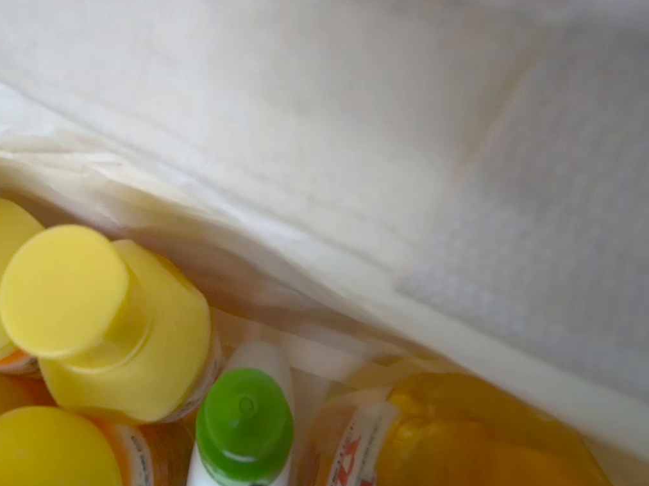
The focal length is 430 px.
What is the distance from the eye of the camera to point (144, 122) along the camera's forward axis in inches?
2.34

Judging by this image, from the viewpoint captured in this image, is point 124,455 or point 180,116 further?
point 124,455

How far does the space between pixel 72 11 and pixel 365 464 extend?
0.462ft

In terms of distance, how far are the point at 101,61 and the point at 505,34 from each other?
4.8cm

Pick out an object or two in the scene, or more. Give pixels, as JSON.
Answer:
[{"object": "clear amber bottle", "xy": [468, 485]}]

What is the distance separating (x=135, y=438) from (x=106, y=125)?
11.5 cm

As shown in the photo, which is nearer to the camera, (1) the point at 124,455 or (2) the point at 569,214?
(2) the point at 569,214

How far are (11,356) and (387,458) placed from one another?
122 mm

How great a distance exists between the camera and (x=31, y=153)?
0.09 m

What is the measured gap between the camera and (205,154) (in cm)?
6.0

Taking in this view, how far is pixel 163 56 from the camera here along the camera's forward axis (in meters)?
0.05

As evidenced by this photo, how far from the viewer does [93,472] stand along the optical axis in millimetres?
101

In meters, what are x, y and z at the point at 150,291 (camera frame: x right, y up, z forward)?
(-0.045, -0.012, 0.105)

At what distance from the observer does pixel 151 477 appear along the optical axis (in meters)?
0.14

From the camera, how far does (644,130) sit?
48mm

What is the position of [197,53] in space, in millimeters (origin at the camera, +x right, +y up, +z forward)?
(-16, 22, 53)

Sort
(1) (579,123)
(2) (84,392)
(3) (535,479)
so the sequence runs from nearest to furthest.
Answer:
(1) (579,123)
(2) (84,392)
(3) (535,479)

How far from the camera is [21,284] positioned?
77mm
